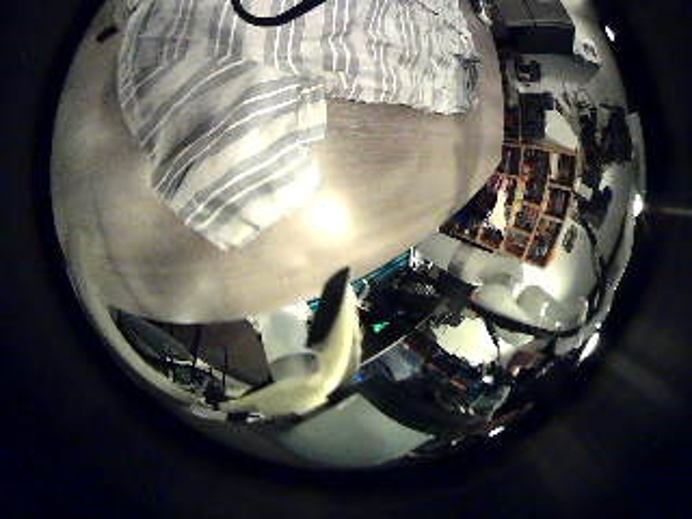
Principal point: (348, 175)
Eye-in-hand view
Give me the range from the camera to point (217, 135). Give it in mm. Maybe 112 millimetres.
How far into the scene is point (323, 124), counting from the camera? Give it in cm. About 14.7 centimetres from the camera.
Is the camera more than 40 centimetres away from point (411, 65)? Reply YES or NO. NO.
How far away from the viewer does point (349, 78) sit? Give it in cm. Roughly 15.8 centimetres from the viewpoint.
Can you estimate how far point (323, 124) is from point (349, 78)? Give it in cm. Around 6.1 centimetres, point to point.
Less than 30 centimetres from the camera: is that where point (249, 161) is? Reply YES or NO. YES.
